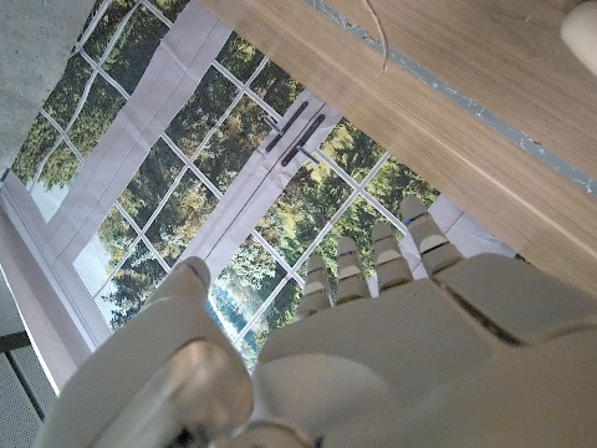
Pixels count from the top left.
Q1. Can you tell if the spot at pixel (421, 64) is more than 200 millimetres away from the camera?
A1. yes

Q2. How far do you reckon the spot at pixel (100, 157) is from the spot at pixel (310, 116) (millimeters)? Leave out the unit.
A2. 572

Q3. Measure the straight-line distance from the spot at pixel (258, 128) to the spot at pixel (421, 64). Report lengths in millimeters. Leave out the unit.
A3. 405

Q4. Is the spot at pixel (100, 157) located more distant from the camera compared to the spot at pixel (291, 252)?
A4. yes

